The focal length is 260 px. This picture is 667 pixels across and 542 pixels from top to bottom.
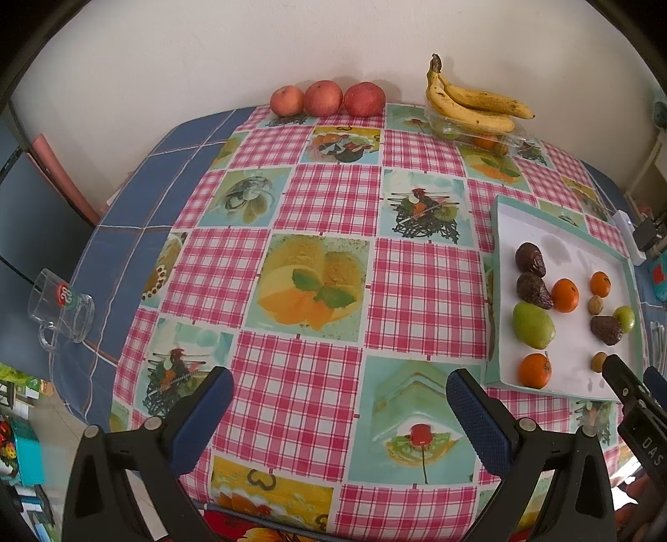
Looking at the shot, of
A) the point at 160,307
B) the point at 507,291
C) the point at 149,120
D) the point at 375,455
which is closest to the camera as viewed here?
the point at 375,455

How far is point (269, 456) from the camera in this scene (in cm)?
18.7

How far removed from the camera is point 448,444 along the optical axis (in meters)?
0.184

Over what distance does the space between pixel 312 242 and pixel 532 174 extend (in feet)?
1.321

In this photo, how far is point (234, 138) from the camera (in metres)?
0.404

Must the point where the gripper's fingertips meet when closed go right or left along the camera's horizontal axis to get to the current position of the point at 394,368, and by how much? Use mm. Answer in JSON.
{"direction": "right", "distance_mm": 51}

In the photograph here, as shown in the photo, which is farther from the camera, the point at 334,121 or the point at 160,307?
the point at 334,121

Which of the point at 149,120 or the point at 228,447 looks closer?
the point at 228,447

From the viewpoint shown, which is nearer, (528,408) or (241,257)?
(528,408)

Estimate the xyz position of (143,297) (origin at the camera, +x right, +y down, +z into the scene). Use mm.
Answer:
(-263, 6, 274)

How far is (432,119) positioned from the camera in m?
0.330

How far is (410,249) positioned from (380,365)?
130 mm

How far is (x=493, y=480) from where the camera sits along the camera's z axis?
0.521 feet

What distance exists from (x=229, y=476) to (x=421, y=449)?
6.96 inches

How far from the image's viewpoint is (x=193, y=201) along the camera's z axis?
0.339m

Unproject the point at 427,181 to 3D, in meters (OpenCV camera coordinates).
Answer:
(0.123, -0.154, 0.313)

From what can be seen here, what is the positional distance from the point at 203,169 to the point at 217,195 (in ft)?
0.342

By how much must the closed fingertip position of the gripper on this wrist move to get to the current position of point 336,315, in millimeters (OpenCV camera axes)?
(-1, -14, 117)

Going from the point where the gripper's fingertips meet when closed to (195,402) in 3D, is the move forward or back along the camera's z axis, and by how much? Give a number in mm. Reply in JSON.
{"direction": "back", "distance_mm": 57}

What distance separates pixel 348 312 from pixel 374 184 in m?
0.182

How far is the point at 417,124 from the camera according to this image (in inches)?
15.37

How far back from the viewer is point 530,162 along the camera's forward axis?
1.120 feet

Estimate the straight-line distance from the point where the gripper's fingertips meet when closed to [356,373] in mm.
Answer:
99

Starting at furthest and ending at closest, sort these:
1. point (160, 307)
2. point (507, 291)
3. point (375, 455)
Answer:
point (160, 307) > point (507, 291) > point (375, 455)

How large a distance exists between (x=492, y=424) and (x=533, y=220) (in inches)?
13.17

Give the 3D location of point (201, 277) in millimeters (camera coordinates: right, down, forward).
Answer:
(-164, -19, 278)

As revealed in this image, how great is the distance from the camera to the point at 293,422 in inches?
7.99
